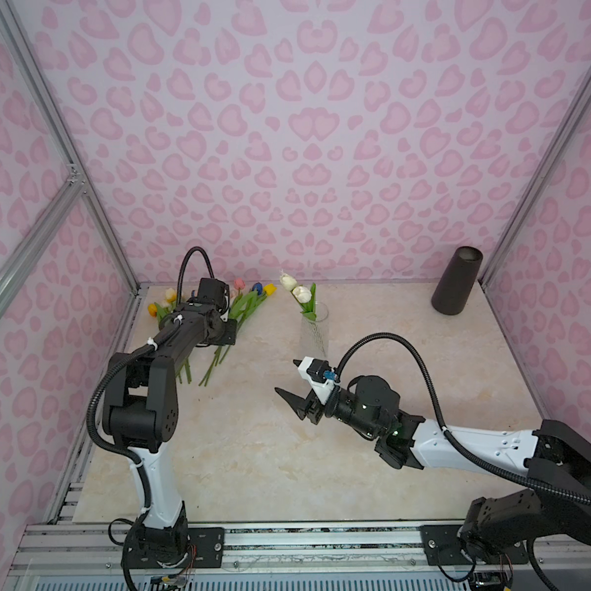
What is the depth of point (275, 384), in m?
0.993
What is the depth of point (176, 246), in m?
1.143
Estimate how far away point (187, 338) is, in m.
0.649
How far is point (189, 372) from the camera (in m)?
1.011
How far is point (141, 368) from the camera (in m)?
0.559
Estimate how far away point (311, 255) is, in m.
1.175
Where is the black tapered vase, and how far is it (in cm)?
(454, 286), 107.9 cm
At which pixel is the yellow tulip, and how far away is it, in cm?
(267, 291), 117.7 cm
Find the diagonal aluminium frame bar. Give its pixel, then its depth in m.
(24, 248), 0.746 m
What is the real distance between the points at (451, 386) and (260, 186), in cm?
74.6
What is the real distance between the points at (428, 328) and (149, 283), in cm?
92.5
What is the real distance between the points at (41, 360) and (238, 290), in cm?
53.0
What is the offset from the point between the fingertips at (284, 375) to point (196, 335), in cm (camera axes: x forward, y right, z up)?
-5.9, -16.2, 8.3
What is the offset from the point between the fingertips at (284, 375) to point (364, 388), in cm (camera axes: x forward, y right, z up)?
-14.2, 13.4, 0.1
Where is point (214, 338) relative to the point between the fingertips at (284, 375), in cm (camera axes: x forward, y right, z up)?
11.3, -16.5, 6.8
